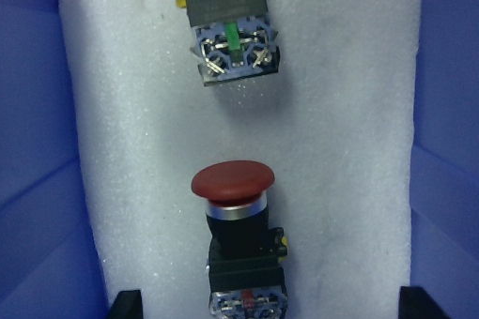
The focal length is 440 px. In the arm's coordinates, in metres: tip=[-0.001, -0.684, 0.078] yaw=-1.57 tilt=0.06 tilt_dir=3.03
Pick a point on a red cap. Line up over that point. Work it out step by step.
Red cap: pixel (229, 184)
Going straight down, the gripper lands at: (261, 253)
Error right in the image ≈ -0.014 m
Error up in the image ≈ 0.034 m
Image right, in the arm's axes = (cos(yaw), sin(yaw)) = (cos(-1.57), sin(-1.57)) = (0.001, -1.000)
Image up, in the arm's axes = (-sin(yaw), cos(yaw)) = (1.000, 0.001)
Move = error right · image right + error up · image up = -0.014 · (0.001, -1.000) + 0.034 · (1.000, 0.001) = (0.034, 0.014) m
Goal = tip + move = (-0.001, -0.684) + (0.034, 0.014) = (0.033, -0.670) m
Distance to move = √(0.034² + 0.014²) = 0.037 m
Lined up already (within 0.02 m)? 0.037 ≥ 0.02, so no
